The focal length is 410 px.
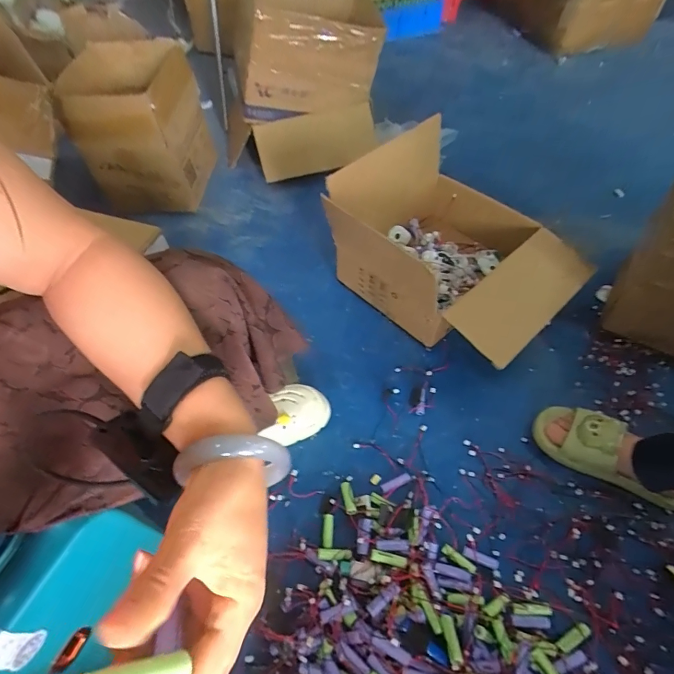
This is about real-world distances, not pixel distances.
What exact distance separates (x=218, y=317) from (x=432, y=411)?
507mm

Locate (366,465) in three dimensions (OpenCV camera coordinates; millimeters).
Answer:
(50, 219, 697)

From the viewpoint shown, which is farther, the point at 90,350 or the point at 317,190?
the point at 317,190

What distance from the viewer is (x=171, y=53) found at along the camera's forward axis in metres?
0.978

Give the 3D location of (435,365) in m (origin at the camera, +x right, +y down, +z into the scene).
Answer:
(0.193, 0.056, 0.805)

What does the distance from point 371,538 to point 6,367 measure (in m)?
0.501

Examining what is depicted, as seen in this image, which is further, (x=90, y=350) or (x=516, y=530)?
(x=516, y=530)

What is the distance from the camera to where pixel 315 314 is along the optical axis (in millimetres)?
927

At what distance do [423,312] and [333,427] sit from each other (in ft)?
0.868

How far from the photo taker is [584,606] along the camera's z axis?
567 millimetres

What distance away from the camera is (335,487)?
67.2cm

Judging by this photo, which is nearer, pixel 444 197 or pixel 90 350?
pixel 90 350

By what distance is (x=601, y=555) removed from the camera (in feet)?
1.999

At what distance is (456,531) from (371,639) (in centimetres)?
19.6

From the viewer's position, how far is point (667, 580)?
0.589 metres

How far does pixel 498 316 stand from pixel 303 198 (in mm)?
564

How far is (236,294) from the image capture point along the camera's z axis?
14.83 inches

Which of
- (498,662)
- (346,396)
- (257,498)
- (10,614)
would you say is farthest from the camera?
(346,396)

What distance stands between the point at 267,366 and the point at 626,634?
23.81 inches

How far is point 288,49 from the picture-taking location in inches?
37.25

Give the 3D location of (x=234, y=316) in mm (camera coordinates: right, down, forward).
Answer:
(-94, -18, 376)

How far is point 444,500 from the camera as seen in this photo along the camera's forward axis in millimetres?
652

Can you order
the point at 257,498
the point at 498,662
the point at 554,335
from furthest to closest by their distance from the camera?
the point at 554,335 > the point at 498,662 > the point at 257,498
